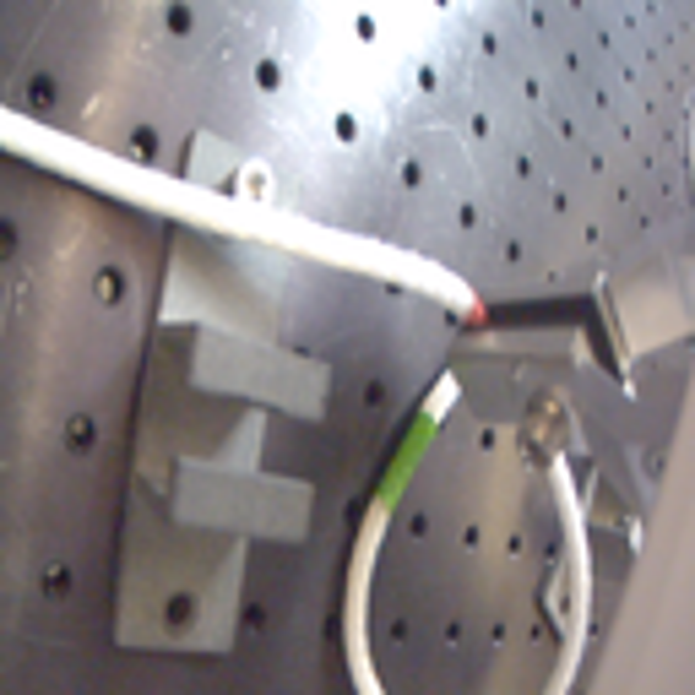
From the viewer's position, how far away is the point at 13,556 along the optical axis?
0.101m

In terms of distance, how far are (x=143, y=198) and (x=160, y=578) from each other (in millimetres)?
61

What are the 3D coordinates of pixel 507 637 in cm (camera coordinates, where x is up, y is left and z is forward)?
(-7.9, -5.7, 19.4)

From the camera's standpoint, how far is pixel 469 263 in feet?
0.577

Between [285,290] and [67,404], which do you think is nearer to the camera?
[67,404]

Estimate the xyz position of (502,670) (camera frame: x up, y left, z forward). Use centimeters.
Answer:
(-8.8, -5.5, 19.3)

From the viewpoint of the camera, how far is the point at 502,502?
0.619 feet

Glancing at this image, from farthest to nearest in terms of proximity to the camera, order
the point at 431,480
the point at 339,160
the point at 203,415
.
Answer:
1. the point at 431,480
2. the point at 339,160
3. the point at 203,415

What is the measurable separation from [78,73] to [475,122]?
12.5 cm

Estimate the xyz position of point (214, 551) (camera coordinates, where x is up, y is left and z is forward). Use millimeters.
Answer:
(-34, 31, 124)

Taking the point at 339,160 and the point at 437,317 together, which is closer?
the point at 339,160

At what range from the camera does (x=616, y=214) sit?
0.233m

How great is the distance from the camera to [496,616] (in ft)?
0.623

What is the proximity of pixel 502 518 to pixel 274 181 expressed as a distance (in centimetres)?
11.7

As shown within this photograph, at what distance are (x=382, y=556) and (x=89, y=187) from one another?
10.6cm

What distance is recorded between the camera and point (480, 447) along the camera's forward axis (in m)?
0.181

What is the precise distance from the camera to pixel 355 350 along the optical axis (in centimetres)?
15.1

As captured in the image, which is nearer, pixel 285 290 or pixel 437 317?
pixel 285 290

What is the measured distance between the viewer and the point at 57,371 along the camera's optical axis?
4.18 inches

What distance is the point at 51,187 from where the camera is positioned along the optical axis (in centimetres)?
10.4

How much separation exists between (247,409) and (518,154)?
0.120m

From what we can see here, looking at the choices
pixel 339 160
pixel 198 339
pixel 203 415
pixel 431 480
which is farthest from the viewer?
pixel 431 480

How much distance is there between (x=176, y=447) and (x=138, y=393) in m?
0.012
